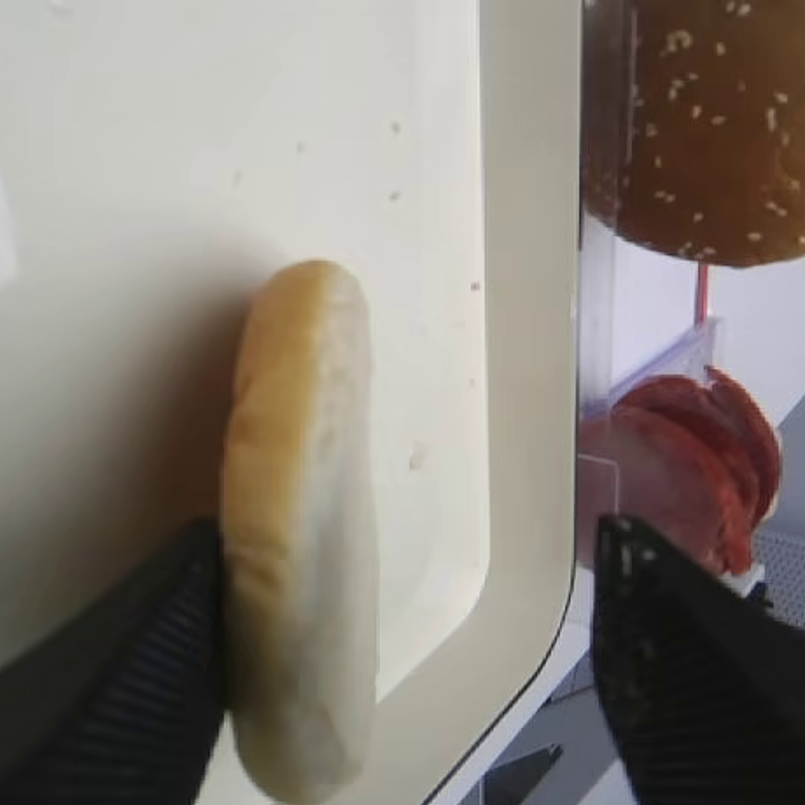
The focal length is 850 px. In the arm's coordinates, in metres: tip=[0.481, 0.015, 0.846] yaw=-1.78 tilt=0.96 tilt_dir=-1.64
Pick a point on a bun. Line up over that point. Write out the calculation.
Bun: pixel (753, 123)
Spot straight below the gripper: (343, 552)
Gap right in the image ~ 0.136 m
Gap up in the image ~ 0.064 m
Image right, in the arm's axes = (cos(yaw), sin(yaw)) = (cos(-1.78), sin(-1.78)) = (-0.208, -0.978)
Image up, in the arm's axes = (-sin(yaw), cos(yaw)) = (0.978, -0.208)
Move = gap right * image right + gap up * image up = 0.136 * (-0.208, -0.978) + 0.064 * (0.978, -0.208) = (0.034, -0.146) m
Goal = tip + move = (0.481, 0.015) + (0.034, -0.146) = (0.515, -0.131) m
Length of the move = sqrt(0.034**2 + (-0.146)**2) = 0.150 m
Lined up before the move (within 0.02 m)? 0.150 >= 0.02, so no
